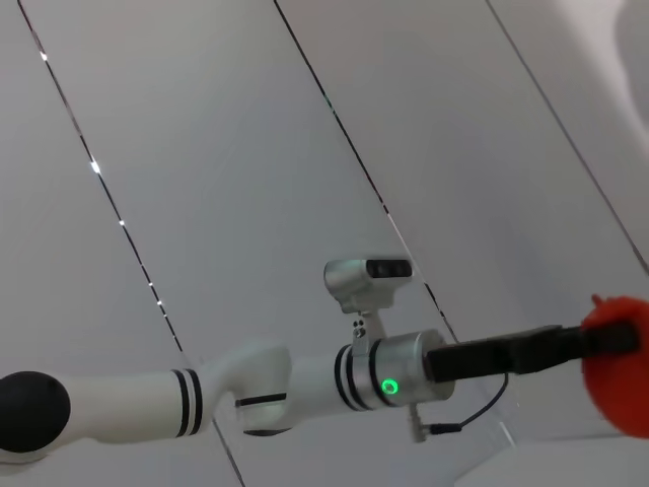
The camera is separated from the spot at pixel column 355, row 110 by one hundred two centimetres.
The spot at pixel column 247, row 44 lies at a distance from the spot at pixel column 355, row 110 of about twenty-one centimetres.
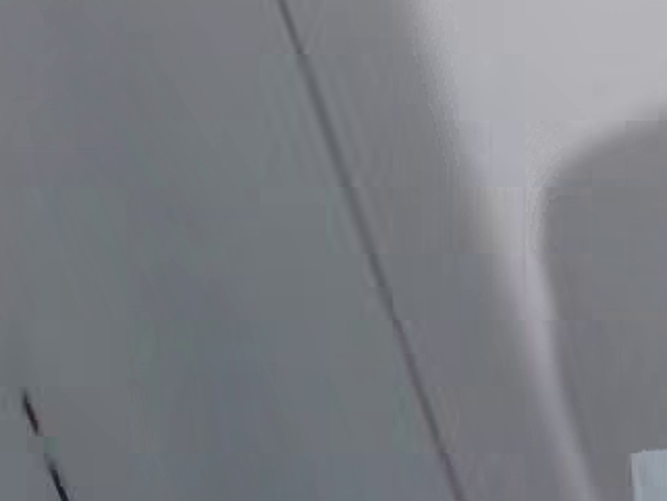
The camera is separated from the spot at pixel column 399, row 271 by fifty-eight centimetres.
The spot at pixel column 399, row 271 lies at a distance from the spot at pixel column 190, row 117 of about fifteen centimetres.
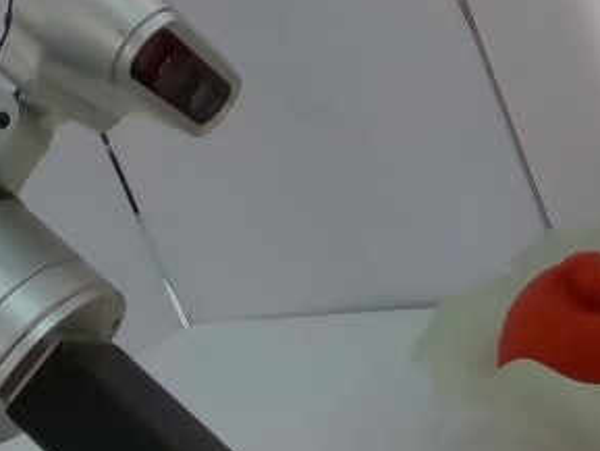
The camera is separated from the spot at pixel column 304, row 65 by eighty-one centimetres.
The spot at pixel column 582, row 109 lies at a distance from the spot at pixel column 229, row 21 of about twenty-seven centimetres.
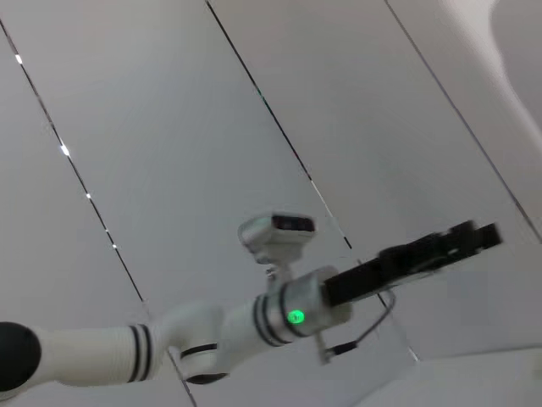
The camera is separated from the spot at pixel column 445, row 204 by seventy-eight centimetres.
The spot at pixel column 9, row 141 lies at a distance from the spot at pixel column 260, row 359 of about fifty-seven centimetres.
